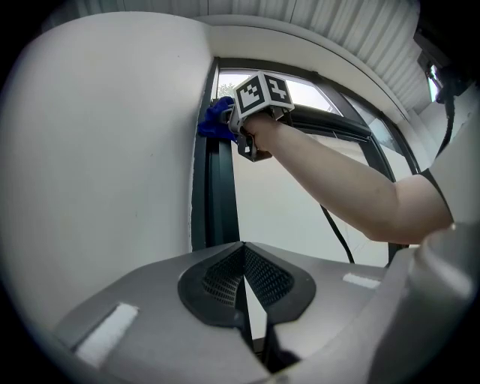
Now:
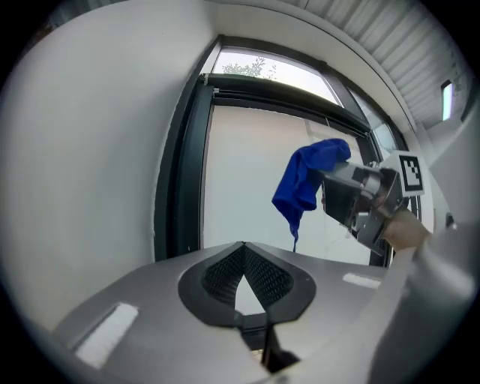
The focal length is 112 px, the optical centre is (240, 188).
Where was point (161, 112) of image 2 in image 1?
[185, 143]
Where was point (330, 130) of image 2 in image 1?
[337, 141]
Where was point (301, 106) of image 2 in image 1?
[311, 123]
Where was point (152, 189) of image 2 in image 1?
[189, 228]
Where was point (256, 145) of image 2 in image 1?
[276, 166]
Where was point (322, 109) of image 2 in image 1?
[329, 122]
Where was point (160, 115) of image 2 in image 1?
[185, 146]
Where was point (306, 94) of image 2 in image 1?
[314, 111]
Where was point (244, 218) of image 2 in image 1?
[277, 240]
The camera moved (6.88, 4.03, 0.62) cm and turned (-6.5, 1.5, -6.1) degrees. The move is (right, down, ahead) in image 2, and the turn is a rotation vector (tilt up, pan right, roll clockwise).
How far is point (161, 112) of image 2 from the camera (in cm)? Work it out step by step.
In image 1: (185, 143)
Lens distortion: too large to triangulate
Depth by eye ≈ 19.5 cm
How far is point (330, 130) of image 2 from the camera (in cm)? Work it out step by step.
In image 1: (337, 141)
Lens distortion: too large to triangulate
Depth by eye ≈ 43.2 cm
